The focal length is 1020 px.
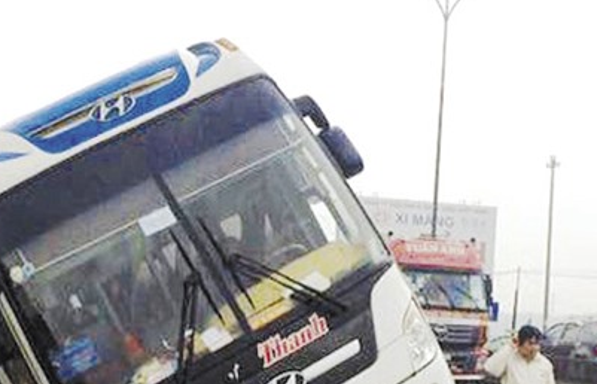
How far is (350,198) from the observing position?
677 cm

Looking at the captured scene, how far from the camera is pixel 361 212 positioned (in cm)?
679

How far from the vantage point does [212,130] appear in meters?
6.32

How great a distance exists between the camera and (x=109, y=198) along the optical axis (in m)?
5.97

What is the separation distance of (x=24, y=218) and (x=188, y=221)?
957mm

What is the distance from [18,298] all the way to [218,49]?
210 cm

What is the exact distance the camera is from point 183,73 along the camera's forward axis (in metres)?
6.47

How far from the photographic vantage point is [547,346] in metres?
31.6

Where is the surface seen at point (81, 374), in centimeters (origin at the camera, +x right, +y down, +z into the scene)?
(-123, 103, 564)

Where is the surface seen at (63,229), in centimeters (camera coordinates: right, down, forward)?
(-137, 22, 587)

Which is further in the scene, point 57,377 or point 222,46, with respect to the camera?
point 222,46

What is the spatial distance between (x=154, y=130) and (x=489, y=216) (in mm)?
25811

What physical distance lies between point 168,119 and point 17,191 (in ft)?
3.32

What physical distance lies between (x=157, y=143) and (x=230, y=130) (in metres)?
0.48

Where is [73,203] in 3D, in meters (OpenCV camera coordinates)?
(-1.32, 0.07, 5.94)

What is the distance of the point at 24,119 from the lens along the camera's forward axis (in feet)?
20.6

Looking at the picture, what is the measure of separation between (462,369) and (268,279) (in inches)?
595

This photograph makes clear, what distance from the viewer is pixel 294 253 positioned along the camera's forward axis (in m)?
6.24

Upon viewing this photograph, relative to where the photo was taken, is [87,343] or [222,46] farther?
[222,46]

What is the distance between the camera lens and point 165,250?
19.3 feet
